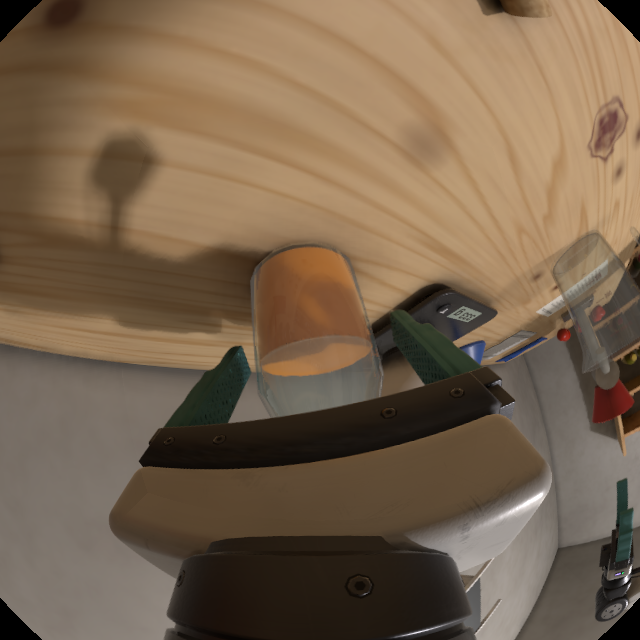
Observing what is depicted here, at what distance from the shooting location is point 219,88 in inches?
2.57

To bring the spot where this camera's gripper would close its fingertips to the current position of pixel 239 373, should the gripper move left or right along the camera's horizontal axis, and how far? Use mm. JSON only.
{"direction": "left", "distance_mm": 53}

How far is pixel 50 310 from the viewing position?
143mm

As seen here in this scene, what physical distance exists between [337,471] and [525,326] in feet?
2.132

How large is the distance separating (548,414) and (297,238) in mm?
1863

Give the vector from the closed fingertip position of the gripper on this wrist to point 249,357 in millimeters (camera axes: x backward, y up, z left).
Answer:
(-131, -30, 88)

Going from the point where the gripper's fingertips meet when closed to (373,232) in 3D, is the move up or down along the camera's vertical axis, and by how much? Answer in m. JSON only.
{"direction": "up", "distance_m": 0.075}

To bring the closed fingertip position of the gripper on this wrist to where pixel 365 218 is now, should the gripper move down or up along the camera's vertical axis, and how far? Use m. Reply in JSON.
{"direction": "up", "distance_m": 0.080}

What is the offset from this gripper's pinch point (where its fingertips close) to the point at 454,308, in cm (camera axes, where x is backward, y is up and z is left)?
(-6.3, 3.0, -14.6)

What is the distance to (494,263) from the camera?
0.699ft

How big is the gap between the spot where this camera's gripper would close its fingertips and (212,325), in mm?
110

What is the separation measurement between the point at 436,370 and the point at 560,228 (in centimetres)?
23.8

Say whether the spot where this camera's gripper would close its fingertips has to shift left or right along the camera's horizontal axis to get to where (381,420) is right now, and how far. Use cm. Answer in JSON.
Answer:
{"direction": "right", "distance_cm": 1.8}

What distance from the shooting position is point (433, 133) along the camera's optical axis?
96mm

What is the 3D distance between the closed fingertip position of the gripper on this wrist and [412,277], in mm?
105

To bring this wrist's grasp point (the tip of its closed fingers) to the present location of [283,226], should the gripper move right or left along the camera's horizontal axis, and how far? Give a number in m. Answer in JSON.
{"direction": "left", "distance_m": 0.020}

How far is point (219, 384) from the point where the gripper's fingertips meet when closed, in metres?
0.078

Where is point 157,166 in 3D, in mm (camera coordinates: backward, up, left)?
(-88, 72, 76)

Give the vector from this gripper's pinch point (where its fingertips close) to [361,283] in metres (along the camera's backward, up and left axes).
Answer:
(-0.026, 0.048, -0.036)

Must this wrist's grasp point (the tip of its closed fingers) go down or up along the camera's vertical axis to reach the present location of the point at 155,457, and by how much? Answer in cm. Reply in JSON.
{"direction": "down", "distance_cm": 2.6}
